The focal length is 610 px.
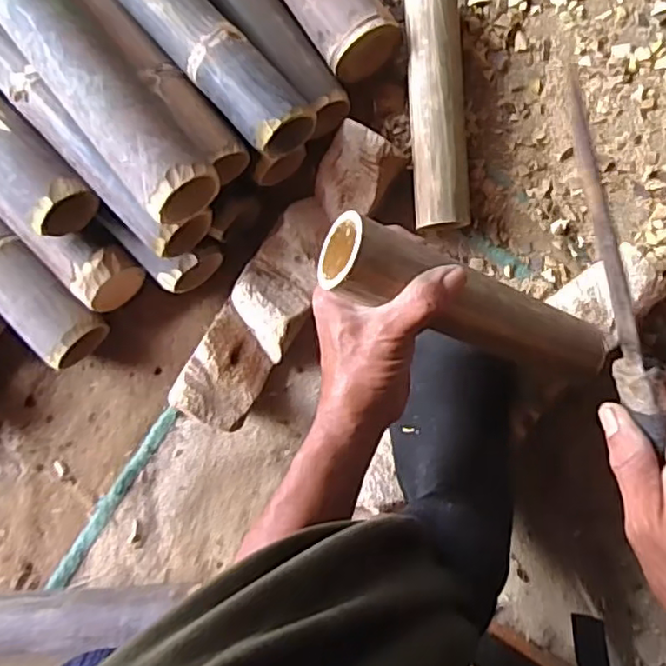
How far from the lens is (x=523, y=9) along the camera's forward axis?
546 millimetres

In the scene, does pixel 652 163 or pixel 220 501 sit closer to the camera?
pixel 652 163

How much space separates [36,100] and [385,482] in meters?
0.447

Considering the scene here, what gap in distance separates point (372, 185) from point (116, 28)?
26.4cm

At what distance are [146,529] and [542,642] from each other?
0.380 m

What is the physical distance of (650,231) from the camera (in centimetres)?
53.6

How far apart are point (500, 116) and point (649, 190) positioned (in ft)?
0.534

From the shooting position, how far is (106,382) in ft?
2.194

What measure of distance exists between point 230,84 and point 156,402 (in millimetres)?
323

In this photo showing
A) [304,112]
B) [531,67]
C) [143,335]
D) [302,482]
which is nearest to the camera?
[302,482]

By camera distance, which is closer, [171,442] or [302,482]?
[302,482]

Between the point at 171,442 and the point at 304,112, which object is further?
the point at 171,442

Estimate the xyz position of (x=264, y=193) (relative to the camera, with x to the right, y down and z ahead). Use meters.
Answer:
(-0.064, -0.138, 0.594)

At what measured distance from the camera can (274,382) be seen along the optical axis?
62.1 cm

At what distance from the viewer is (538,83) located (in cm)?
55.1

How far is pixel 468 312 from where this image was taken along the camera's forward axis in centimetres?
41.7

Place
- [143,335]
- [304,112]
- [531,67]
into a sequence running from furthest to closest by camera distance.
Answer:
1. [143,335]
2. [531,67]
3. [304,112]

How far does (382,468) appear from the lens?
0.552 metres

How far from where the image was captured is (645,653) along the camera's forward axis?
1.800ft

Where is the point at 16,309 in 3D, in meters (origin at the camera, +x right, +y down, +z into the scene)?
(-0.285, -0.030, 0.624)

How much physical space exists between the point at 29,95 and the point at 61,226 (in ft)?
0.384

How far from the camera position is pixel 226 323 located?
0.604 meters

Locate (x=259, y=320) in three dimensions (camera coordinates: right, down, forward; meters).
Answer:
(-0.063, -0.016, 0.580)
